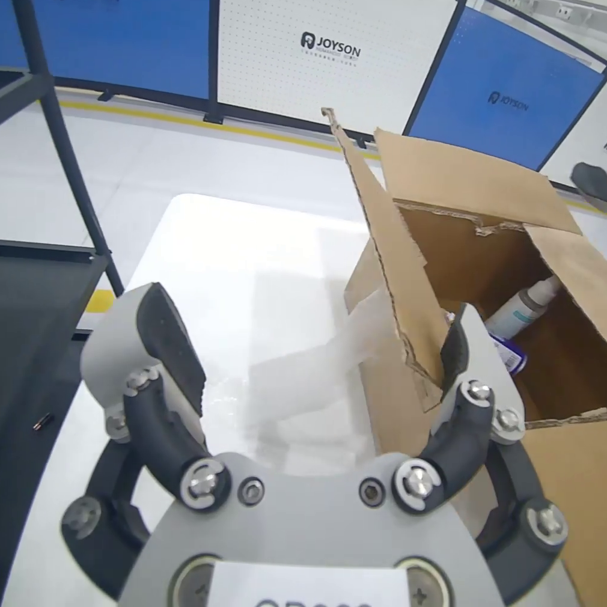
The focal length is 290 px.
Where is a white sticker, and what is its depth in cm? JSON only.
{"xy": [237, 583], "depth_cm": 4.4}
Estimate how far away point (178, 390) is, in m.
0.08
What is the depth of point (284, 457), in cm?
26.9
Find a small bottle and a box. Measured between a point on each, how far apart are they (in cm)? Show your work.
Small bottle: at (528, 303), depth ≈ 34.8 cm
Box: at (461, 224), depth ≈ 34.0 cm
Gap in the image plane ≈ 13.1 cm
Depth gap = 34.8 - 34.0 = 0.8 cm
Distance = √(gap in the image plane² + depth gap²) = √(13.1² + 0.8²) = 13.1 cm
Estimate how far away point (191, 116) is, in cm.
209.0
